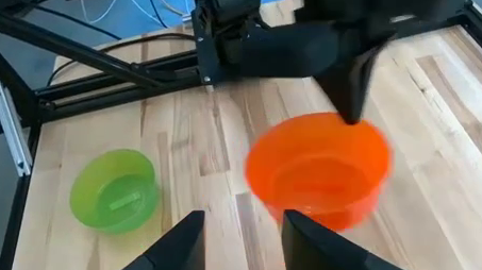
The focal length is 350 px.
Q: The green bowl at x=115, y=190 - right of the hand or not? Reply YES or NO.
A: NO
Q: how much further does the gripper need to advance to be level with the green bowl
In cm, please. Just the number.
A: 35.6
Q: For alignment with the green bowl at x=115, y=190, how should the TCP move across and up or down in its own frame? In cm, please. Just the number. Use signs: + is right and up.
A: [-15.4, -15.3]
